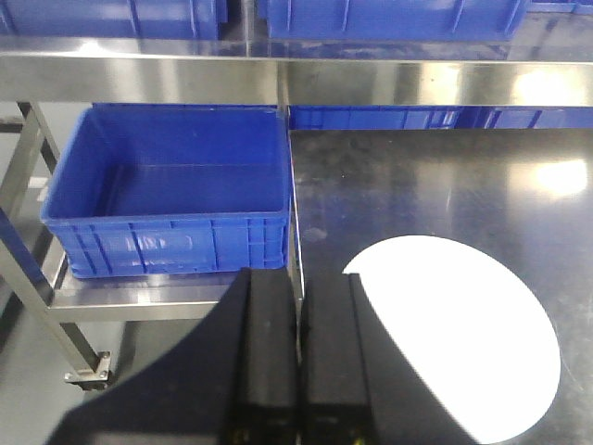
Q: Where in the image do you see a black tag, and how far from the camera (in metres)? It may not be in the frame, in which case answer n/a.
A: n/a
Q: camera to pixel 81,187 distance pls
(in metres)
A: 0.91 metres.
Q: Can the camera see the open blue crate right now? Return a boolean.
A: true
